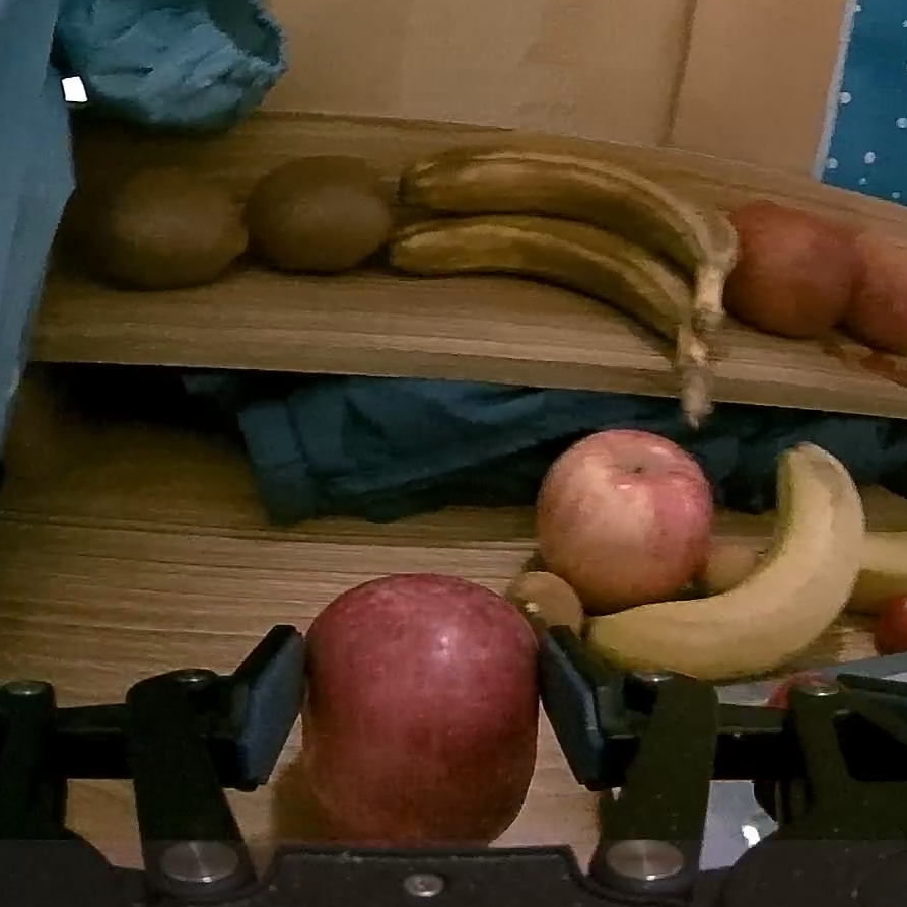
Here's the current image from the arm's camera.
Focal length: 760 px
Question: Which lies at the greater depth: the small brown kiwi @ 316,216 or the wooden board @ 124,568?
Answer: small brown kiwi

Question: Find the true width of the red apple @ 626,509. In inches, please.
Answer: 2.3

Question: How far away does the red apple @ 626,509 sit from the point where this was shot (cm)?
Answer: 23.2

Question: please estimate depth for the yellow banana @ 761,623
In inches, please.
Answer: 8.7

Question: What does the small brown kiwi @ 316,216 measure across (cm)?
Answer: 6.0

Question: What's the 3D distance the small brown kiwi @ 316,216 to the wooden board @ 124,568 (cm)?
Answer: 15.6

